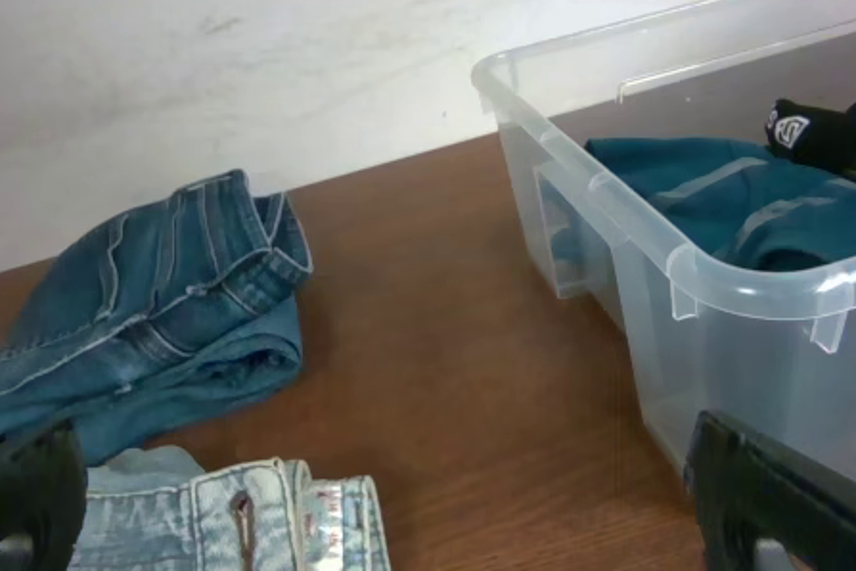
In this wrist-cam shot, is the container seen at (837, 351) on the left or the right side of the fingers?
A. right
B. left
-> A
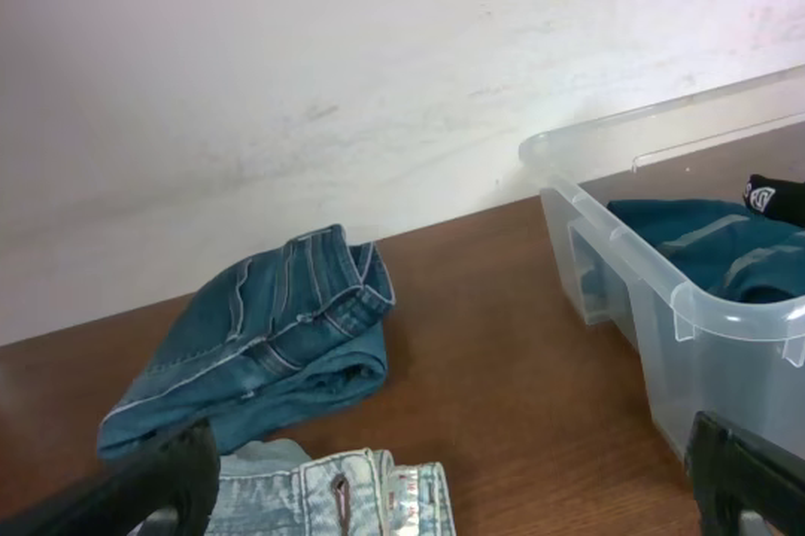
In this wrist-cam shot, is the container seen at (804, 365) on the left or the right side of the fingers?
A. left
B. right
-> B
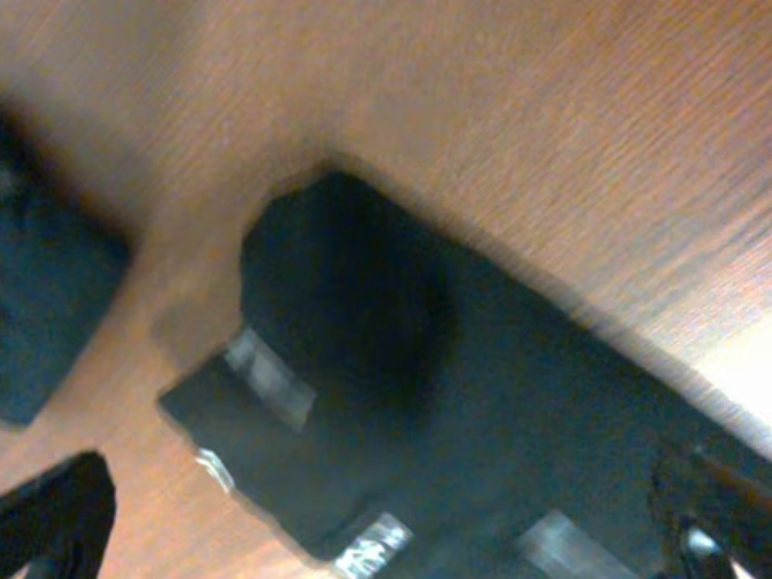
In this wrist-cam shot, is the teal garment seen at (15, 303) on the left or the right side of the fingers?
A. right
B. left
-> B
